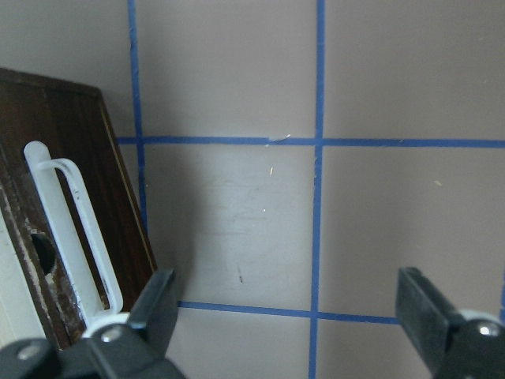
To grab the handle at (x=43, y=166), do I steer left or right?
=> Left
Do the fingers need to come up or go down in the wrist cam's view to aim at the handle at (x=43, y=166)?
=> Up
How much reach is still needed along the approach axis to get level with the handle at (x=43, y=166)? No need to be exact.
=> 0.19m
